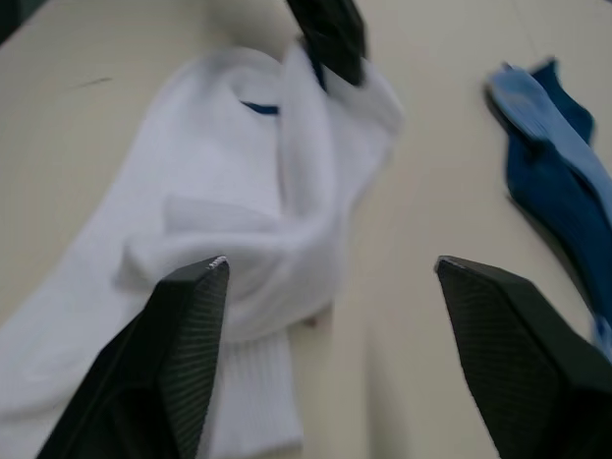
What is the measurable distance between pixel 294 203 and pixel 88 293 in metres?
0.08

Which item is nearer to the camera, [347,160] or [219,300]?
[219,300]

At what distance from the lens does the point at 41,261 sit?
0.421ft

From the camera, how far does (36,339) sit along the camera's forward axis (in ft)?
0.38

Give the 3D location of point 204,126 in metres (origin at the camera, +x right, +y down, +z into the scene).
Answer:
(-0.048, -0.048, 0.180)

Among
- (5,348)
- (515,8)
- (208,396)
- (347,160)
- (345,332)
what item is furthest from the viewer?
(515,8)

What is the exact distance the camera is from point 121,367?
0.203 ft

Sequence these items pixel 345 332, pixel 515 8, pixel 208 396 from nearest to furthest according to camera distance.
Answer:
pixel 208 396, pixel 345 332, pixel 515 8

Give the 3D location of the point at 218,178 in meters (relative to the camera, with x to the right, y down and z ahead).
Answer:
(-0.038, -0.022, 0.167)

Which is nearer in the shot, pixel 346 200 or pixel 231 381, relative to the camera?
pixel 231 381

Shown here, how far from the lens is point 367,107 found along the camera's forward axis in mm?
214

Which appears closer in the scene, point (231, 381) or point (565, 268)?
point (231, 381)

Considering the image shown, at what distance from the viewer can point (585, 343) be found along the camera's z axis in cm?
6.1

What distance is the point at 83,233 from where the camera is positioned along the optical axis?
137mm

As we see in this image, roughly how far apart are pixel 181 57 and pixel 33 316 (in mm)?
145

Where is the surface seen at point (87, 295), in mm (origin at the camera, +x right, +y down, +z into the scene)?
(-73, 22, 127)

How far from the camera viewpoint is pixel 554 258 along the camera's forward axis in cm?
22.7

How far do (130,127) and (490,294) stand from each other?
158mm

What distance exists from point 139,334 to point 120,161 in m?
0.11

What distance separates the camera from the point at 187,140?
172mm

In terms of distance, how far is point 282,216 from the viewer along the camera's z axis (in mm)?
162

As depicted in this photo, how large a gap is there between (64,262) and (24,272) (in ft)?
0.04

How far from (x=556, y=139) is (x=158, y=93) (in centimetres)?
26.0
